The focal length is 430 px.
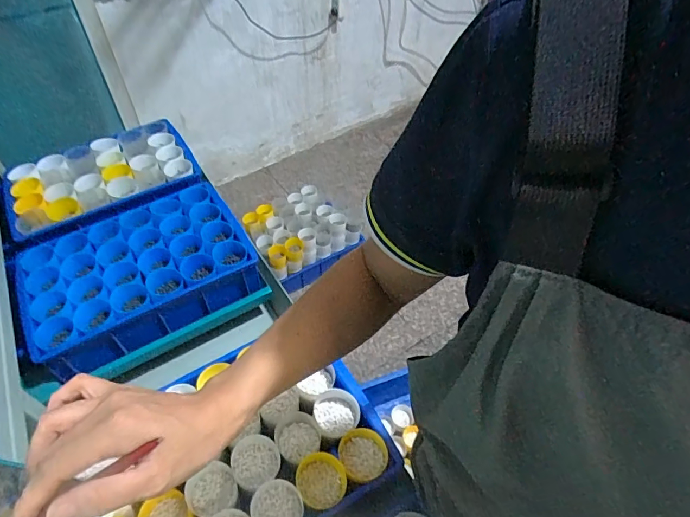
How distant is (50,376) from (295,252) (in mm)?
858

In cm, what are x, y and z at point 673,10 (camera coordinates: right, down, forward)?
(12.3, -9.4, 17.3)

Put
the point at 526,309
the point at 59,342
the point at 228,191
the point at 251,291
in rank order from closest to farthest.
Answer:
the point at 526,309
the point at 59,342
the point at 251,291
the point at 228,191

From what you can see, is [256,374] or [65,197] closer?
[256,374]

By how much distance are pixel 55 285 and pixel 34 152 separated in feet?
2.572

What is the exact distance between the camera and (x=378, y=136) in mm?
2123

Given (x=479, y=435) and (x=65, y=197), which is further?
(x=65, y=197)

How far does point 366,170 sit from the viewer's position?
1.992 meters

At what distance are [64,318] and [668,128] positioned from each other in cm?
79.7

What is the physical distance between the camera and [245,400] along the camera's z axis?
32.2cm

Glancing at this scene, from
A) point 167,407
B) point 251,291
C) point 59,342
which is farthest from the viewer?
point 251,291

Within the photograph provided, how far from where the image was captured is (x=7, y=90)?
1.157 meters

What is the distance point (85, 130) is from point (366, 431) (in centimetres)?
128.0

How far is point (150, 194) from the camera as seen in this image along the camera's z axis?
90.2 centimetres

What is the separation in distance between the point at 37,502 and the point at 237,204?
168.8 centimetres

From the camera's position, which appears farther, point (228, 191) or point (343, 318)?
point (228, 191)

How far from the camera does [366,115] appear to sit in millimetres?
2124

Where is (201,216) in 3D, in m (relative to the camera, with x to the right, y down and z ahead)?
(-0.291, -0.084, 0.843)

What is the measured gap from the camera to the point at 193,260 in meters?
0.761

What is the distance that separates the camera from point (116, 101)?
130.1 cm

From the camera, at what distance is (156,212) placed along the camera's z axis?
0.837 metres

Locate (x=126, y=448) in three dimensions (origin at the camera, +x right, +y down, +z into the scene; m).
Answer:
(-0.137, 0.119, 0.258)

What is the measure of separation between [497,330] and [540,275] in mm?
39
